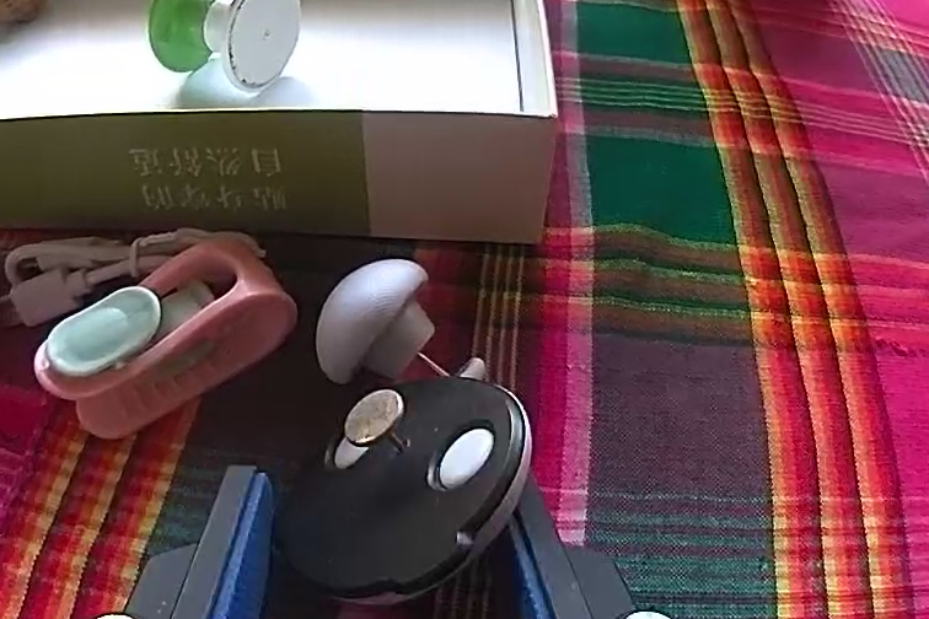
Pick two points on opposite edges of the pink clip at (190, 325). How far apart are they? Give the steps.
Actual size ≈ 4.3 cm
Edges: (77, 404), (269, 272)
Apparent size = √((269 − 77)² + (404 − 272)²) = 233 px
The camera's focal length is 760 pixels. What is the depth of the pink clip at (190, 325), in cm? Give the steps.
Depth = focal length × actual size / apparent size = 760 × 4.3 / 233 = 14.0 cm
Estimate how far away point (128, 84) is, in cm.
21.6
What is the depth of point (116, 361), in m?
0.128
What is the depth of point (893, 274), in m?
0.153
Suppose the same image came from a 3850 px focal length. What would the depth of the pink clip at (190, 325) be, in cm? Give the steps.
Depth = focal length × actual size / apparent size = 3850 × 4.3 / 233 = 71.1 cm
